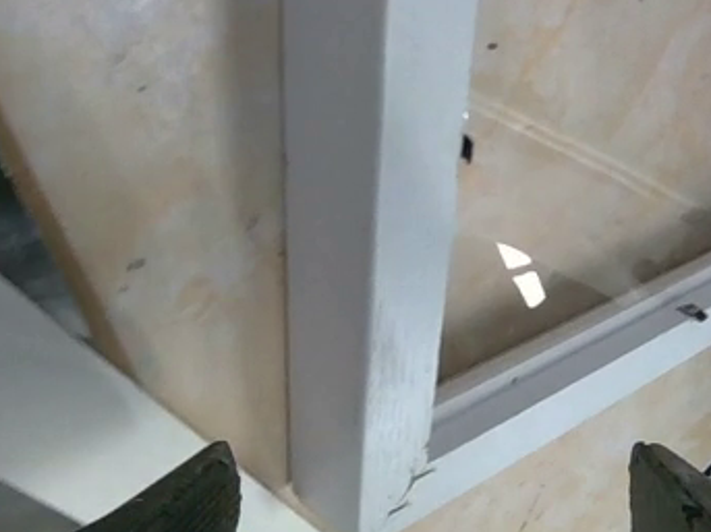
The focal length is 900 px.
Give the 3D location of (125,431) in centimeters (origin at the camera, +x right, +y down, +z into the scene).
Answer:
(-4.1, 3.0, 16.1)

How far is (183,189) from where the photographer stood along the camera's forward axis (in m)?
0.150

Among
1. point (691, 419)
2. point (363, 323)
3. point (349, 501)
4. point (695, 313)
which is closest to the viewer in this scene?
point (363, 323)

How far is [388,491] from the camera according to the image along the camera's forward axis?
0.597ft

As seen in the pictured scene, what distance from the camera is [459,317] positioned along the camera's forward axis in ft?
0.701

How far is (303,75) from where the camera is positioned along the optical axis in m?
0.147

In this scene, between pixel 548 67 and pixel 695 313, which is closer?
pixel 548 67

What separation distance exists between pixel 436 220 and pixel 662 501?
0.193 ft

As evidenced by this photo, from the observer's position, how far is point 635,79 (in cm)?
21.4

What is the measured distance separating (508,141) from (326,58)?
67 mm

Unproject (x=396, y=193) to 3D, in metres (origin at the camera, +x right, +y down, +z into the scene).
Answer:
(0.007, -0.011, 0.142)

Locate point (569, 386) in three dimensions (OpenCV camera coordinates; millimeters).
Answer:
(52, 29, 214)

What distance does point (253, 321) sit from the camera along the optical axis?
0.173m

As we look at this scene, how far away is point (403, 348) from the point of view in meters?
0.162

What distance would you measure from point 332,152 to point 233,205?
0.87 inches

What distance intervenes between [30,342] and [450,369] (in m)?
0.108

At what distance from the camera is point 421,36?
0.132 m

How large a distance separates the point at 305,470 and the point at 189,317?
49mm

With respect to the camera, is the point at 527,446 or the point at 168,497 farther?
the point at 527,446

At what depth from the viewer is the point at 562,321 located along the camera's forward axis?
0.246 m

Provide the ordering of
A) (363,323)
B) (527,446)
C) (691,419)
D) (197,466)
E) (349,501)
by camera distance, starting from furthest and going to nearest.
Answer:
(691,419) > (527,446) > (349,501) > (363,323) > (197,466)

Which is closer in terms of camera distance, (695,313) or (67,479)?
(67,479)

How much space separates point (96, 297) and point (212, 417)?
0.040 m
